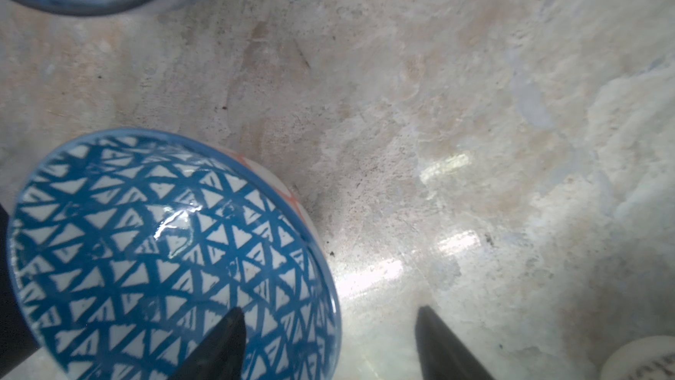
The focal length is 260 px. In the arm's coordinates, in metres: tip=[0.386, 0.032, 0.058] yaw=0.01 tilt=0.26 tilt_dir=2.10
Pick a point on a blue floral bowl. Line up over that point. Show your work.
Blue floral bowl: at (156, 234)
Where the gripper would land: (327, 322)
Error right in the image ≈ -0.088 m
Error up in the image ≈ 0.014 m
Image right, in the arm's axes = (cos(yaw), sin(yaw)) = (cos(0.01), sin(0.01)) = (1.000, 0.010)
Image up, in the arm's axes = (-sin(yaw), cos(yaw)) = (-0.010, 1.000)
Move = error right × image right + error up × image up = -0.088 × (1.000, 0.010) + 0.014 × (-0.010, 1.000) = (-0.088, 0.013) m
New position = tip + move = (0.386, 0.032) + (-0.088, 0.013) = (0.298, 0.045) m
Length of the move = √((-0.088)² + 0.013²) = 0.089 m
Lined up to begin with (within 0.02 m)? 0.089 ≥ 0.02, so no
